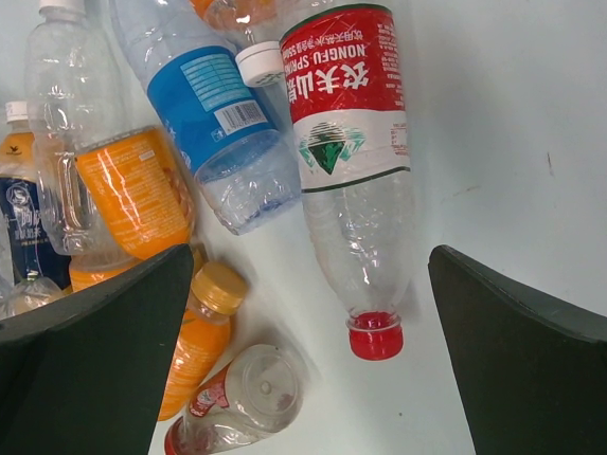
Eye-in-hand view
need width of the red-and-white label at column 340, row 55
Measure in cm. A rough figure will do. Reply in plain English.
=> Maybe 6 centimetres.
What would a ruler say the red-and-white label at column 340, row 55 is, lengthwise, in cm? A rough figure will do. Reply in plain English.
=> It comes to about 8 centimetres.
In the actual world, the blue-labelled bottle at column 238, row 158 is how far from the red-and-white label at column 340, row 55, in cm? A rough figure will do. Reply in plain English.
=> Straight line: 8 centimetres.
